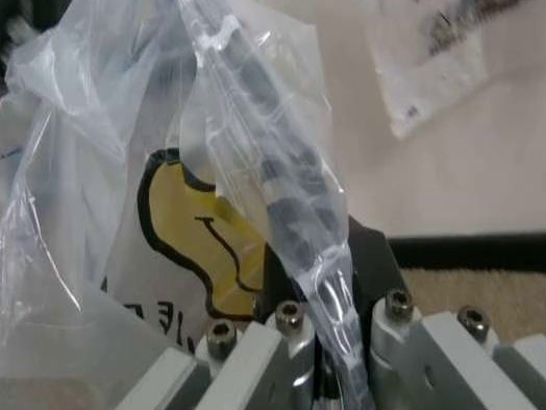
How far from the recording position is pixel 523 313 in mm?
428

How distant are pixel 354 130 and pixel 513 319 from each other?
291 millimetres

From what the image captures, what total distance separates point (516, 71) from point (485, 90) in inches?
1.32

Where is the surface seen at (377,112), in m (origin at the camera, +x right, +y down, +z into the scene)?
(0.152, -0.101, 0.491)

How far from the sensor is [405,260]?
56.7 cm

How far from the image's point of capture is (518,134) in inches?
15.65

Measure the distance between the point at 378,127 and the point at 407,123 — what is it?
0.297 ft

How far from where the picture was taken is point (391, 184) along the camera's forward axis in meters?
0.530

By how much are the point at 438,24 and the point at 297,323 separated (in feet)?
1.201

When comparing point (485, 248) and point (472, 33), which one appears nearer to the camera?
point (472, 33)

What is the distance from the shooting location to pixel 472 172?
44.8 centimetres

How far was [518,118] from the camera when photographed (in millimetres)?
391

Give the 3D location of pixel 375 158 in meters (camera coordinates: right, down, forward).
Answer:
(0.160, -0.055, 0.526)

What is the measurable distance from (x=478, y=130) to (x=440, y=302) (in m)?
0.198

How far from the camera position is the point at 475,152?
43.6 cm

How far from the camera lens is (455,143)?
445 mm

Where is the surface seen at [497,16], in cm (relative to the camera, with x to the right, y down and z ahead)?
(24.0, -15.1, 35.9)

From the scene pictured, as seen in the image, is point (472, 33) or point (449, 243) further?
point (449, 243)

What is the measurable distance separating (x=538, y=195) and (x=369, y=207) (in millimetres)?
233

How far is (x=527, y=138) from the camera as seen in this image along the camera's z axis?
1.295 ft

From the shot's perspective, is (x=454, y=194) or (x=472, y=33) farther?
(x=454, y=194)
